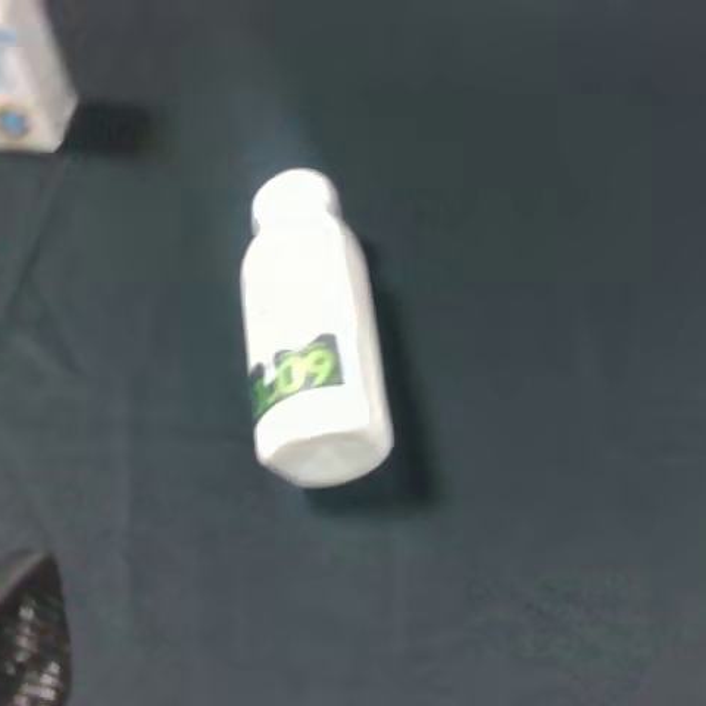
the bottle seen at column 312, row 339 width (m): 0.057
